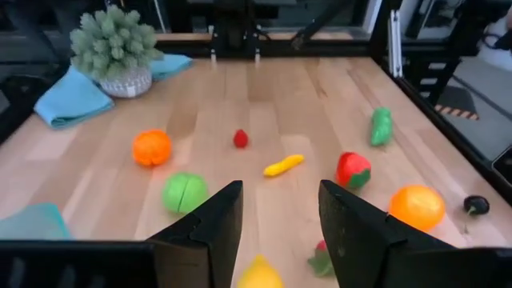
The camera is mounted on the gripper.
Query: up/down in my cam frame to face the yellow toy lemon at pixel (260,276)
Result: down
Query: What is the lateral distance, with direction, from the gripper tips to the yellow toy lemon at pixel (260,276) in centimeters? Roughly is fine. Say it as you would aloud.
Result: left by one centimetre
Query: is the red strawberry at pixel (241,139) more right than the gripper fingers
(yes/no)
Result: no
Query: How far past the fingertips, in the pointing direction, is the yellow toy lemon at pixel (260,276) in centimeters? Roughly is fine. Say it as you would aloud.
Result: seven centimetres
Query: How far ahead of your fingertips is the red strawberry at pixel (241,139), counting only the way the gripper faces in centimeters? Roughly is fine. Say it as you would aloud.
Result: twenty-seven centimetres
